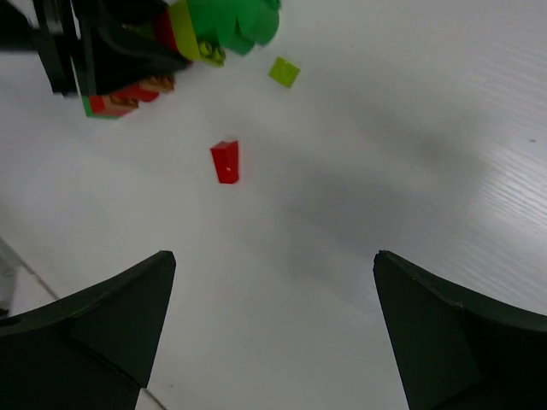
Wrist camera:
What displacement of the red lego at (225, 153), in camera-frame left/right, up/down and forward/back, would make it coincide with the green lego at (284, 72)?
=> Right: 1.8 inches, up: 2.2 inches, back: 0.9 inches
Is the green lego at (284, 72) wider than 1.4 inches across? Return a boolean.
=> False
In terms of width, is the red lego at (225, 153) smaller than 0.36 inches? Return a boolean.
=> False
